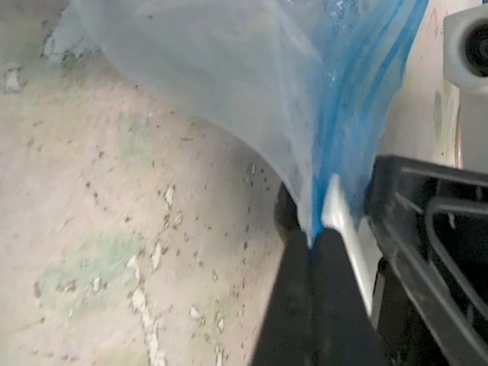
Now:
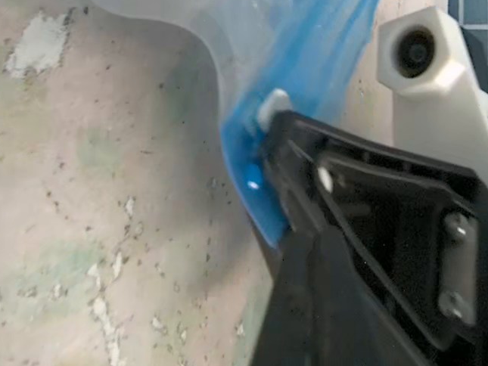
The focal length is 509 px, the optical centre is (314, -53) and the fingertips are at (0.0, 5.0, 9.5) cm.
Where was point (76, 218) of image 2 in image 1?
[116, 209]
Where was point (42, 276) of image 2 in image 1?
[81, 269]
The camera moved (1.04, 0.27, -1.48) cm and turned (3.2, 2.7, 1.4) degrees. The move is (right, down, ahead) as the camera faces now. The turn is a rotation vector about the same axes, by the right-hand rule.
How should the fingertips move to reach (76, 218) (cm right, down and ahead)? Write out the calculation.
Match in image 1: (116, 209)
Lens distortion: small
With the camera's turn undone = (116, 209) rotated by (-3.2, -2.7, -1.4) degrees = (88, 257)
Parallax in y = 257 - 218 = 39 px
Pixels from centre = 257 - (-53) = 310 px
Depth = (focal length · move down - pixels from centre · move ahead) / parallax = (509 · 0.27 - 310 · (-1.48)) / 39 = (137.43 - (-458.8)) / 39 = 596.23 / 39 = 15.3 cm
Right of the camera ≈ -7.1 cm
Down from the camera ≈ 7.6 cm
Offset = (right, down, depth) - fingertips = (-7.1, 7.6, 15.3) - (0.0, 5.0, 9.5) = (-7.1, 2.6, 5.8) cm
Between the fingers? no
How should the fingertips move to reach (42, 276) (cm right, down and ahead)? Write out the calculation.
Match in image 1: (81, 269)
Lens distortion: small
With the camera's turn undone = (81, 269) rotated by (-3.2, -2.7, -1.4) degrees = (50, 325)
Parallax in y = 325 - 276 = 49 px
Pixels from centre = 325 - (-53) = 378 px
Depth = (focal length · move down - pixels from centre · move ahead) / parallax = (509 · 0.27 - 378 · (-1.48)) / 49 = (137.43 - (-559.44)) / 49 = 696.87 / 49 = 14.2 cm
Right of the camera ≈ -7.6 cm
Down from the camera ≈ 8.6 cm
Offset = (right, down, depth) - fingertips = (-7.6, 8.6, 14.2) - (0.0, 5.0, 9.5) = (-7.6, 3.6, 4.7) cm
Between the fingers? no
